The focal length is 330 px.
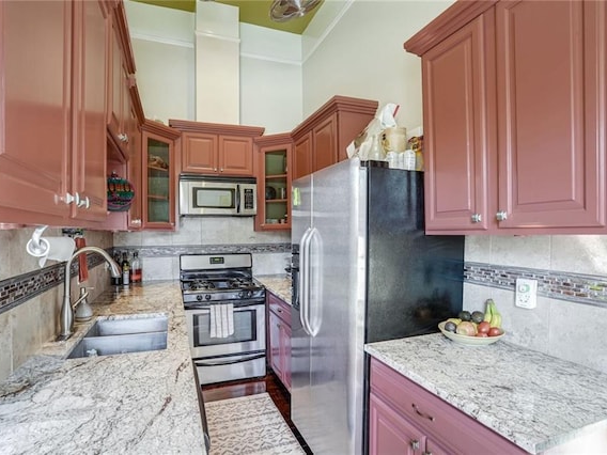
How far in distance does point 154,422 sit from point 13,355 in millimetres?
732

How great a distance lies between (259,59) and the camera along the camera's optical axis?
3842mm

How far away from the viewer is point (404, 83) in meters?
2.22

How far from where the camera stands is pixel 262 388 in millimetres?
2975

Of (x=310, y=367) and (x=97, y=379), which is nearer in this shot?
(x=97, y=379)

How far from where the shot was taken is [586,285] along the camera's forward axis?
1.28m

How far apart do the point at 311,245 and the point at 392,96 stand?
125cm

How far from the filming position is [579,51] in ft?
3.25

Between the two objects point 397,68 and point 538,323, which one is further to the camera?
point 397,68

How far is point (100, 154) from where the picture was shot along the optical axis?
122cm

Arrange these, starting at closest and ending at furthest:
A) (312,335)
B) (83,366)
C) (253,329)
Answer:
1. (83,366)
2. (312,335)
3. (253,329)

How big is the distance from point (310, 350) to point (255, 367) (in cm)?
131

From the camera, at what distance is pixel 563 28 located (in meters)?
1.03

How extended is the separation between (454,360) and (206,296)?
7.25 feet

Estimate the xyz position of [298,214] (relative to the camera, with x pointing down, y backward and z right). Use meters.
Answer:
(-0.09, -2.29, -0.03)

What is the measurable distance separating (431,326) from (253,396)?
1.81 metres

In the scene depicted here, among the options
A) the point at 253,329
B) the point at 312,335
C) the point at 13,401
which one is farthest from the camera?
the point at 253,329

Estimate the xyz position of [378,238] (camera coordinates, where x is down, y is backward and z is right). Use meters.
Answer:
(0.06, -1.61, 0.37)

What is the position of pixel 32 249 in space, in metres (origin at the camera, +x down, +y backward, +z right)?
(0.08, -1.18, -0.96)

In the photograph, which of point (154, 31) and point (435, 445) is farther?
point (154, 31)

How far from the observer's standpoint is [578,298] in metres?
1.31

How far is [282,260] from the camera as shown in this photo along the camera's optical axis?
12.9 feet

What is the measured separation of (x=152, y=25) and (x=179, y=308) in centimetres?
297
